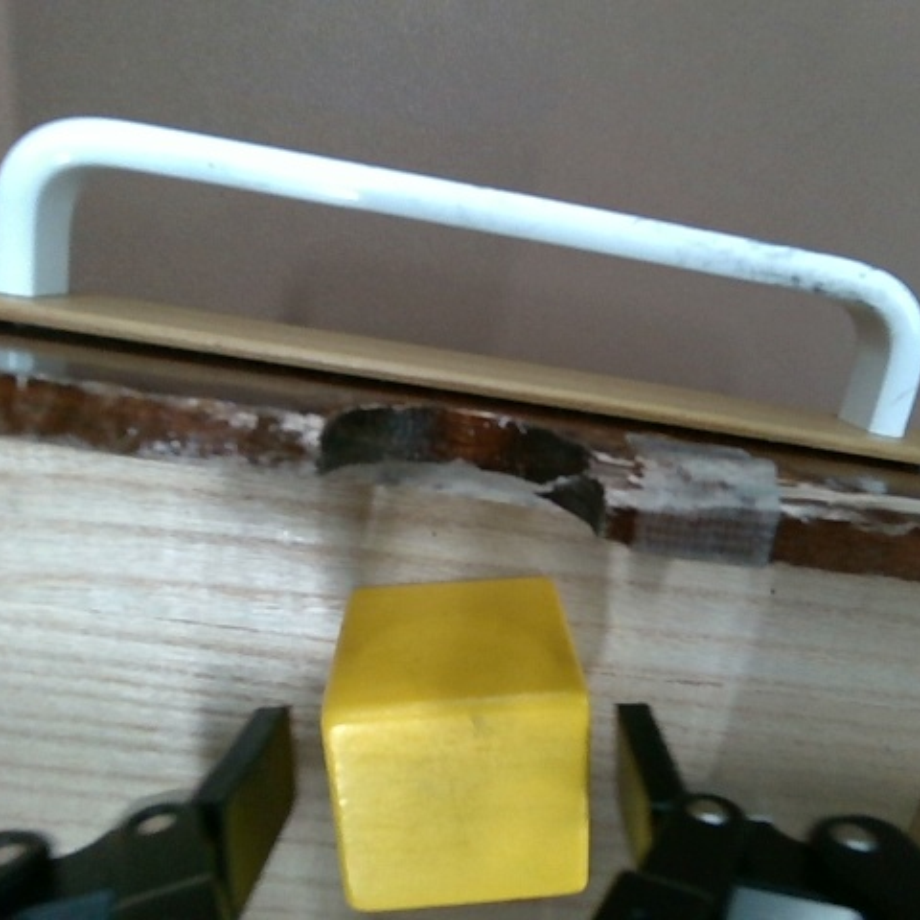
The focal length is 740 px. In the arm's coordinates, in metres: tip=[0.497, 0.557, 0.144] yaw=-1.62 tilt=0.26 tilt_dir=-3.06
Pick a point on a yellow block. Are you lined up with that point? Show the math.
Yellow block: pixel (457, 694)
Where the gripper would land: (453, 733)
Gap right in the image ≈ 0.002 m
Gap up in the image ≈ 0.027 m
Image right, in the arm's axes = (cos(yaw), sin(yaw)) = (cos(-1.62), sin(-1.62)) = (-0.049, -0.999)
Image up, in the arm's axes = (-sin(yaw), cos(yaw)) = (0.999, -0.049)
Move = gap right × image right + gap up × image up = 0.002 × (-0.049, -0.999) + 0.027 × (0.999, -0.049) = (0.027, -0.003) m
New position = tip + move = (0.497, 0.557) + (0.027, -0.003) = (0.524, 0.554) m
Distance to move = √(0.027² + (-0.003)²) = 0.027 m
Lined up (within 0.02 m)? 0.027 ≥ 0.02, so no
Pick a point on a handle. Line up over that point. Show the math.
Handle: pixel (41, 177)
Where the gripper would land: (453, 733)
Gap right in the image ≈ -0.062 m
Gap up in the image ≈ 0.115 m
Image right, in the arm's axes = (cos(yaw), sin(yaw)) = (cos(-1.62), sin(-1.62)) = (-0.049, -0.999)
Image up, in the arm's axes = (-sin(yaw), cos(yaw)) = (0.999, -0.049)
Move = gap right × image right + gap up × image up = -0.062 × (-0.049, -0.999) + 0.115 × (0.999, -0.049) = (0.118, 0.056) m
New position = tip + move = (0.497, 0.557) + (0.118, 0.056) = (0.615, 0.613) m
Distance to move = √(0.118² + 0.056²) = 0.131 m
Lined up before the move (within 0.02 m)? 0.131 ≥ 0.02, so no
